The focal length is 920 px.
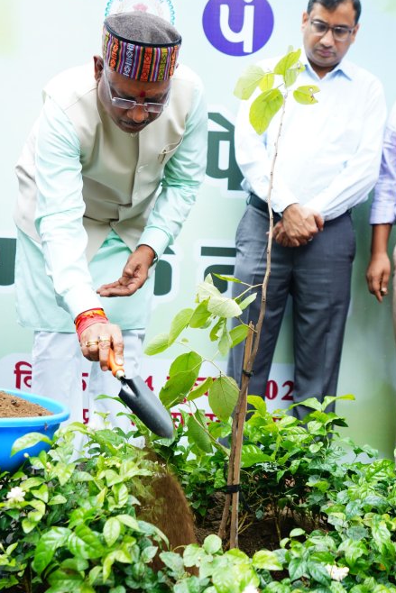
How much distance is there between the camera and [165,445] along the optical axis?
249 cm

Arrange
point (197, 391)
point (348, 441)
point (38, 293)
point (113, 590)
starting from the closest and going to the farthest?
point (113, 590), point (197, 391), point (348, 441), point (38, 293)

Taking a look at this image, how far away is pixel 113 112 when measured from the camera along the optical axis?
9.21 ft

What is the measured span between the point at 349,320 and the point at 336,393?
14.6 inches

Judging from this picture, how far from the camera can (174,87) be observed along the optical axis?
3.01 meters

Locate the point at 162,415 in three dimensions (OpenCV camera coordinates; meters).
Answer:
(-0.09, 0.30, 2.30)

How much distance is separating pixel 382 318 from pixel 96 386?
1.65 m

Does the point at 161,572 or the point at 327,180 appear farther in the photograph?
the point at 327,180

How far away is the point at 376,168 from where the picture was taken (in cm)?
404

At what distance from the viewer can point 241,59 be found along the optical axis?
4.28 metres

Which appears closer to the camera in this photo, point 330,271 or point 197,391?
point 197,391

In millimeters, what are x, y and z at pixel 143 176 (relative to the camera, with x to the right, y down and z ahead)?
(-186, -413, 3139)

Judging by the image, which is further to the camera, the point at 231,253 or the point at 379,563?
the point at 231,253

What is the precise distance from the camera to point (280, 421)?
282 centimetres

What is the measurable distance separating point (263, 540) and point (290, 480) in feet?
0.63

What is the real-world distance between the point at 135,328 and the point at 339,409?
1441 millimetres

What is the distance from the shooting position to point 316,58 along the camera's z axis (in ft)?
13.4

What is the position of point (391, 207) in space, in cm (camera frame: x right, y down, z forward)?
(89, -41, 420)

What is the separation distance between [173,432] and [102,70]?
1.16m

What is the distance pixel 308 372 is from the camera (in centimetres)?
410

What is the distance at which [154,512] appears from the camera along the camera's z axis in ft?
7.41

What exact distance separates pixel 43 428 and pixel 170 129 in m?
1.24

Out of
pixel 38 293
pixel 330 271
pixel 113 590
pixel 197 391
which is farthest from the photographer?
pixel 330 271
